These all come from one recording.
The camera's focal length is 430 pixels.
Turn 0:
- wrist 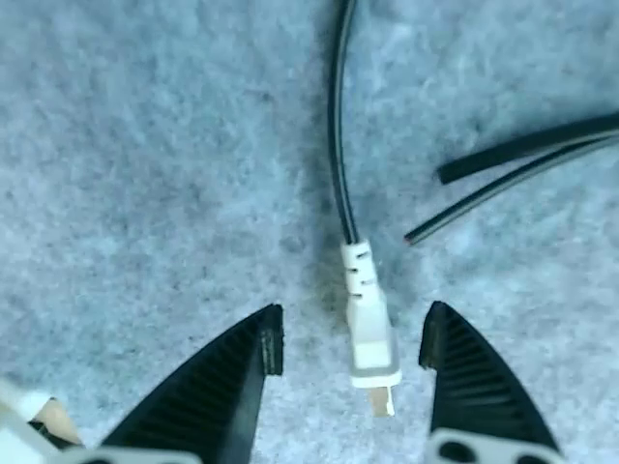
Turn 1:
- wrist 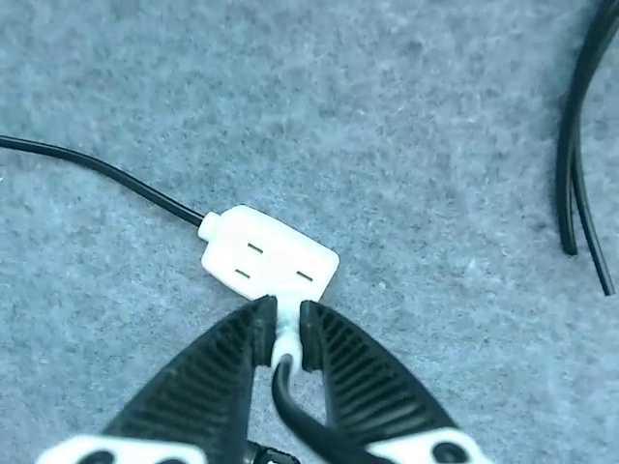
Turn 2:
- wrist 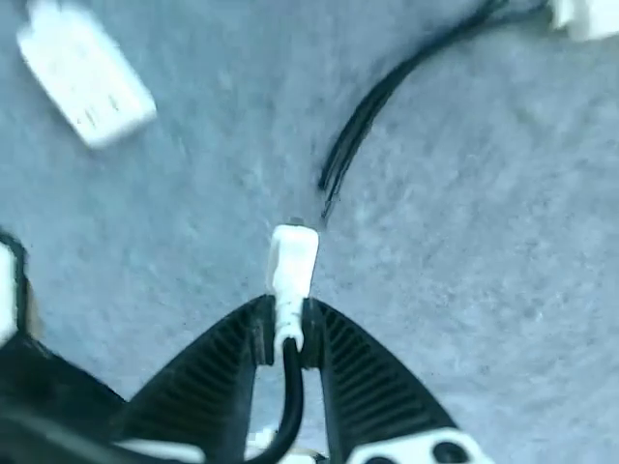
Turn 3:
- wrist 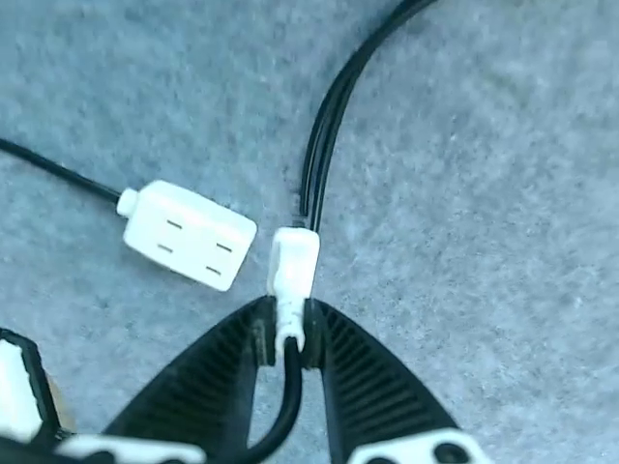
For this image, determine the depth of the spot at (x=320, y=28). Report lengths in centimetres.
17.2
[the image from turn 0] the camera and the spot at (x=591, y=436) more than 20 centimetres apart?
no
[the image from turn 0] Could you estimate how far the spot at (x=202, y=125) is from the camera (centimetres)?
11.2
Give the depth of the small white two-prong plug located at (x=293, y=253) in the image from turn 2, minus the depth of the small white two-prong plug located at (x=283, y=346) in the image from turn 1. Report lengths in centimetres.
2.0
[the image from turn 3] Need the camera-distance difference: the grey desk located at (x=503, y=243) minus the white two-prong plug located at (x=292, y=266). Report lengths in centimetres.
6.3
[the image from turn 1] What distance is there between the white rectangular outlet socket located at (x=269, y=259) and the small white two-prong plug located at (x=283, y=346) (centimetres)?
5.4
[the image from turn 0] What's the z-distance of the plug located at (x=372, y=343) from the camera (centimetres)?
13.3
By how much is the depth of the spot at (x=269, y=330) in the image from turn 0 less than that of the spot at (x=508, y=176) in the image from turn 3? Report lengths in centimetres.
8.1
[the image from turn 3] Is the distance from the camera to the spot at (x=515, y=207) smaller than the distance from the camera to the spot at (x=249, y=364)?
no
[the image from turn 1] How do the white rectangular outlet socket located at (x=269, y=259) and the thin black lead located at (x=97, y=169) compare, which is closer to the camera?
white rectangular outlet socket
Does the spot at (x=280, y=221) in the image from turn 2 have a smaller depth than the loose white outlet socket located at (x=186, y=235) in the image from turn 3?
no
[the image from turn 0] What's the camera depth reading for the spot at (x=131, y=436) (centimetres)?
7.8
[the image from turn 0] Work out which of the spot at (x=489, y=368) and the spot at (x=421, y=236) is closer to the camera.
spot at (x=489, y=368)
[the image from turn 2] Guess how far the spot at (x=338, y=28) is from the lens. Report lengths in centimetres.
18.4
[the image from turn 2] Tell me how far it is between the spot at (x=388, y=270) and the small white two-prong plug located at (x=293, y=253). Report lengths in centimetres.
9.6
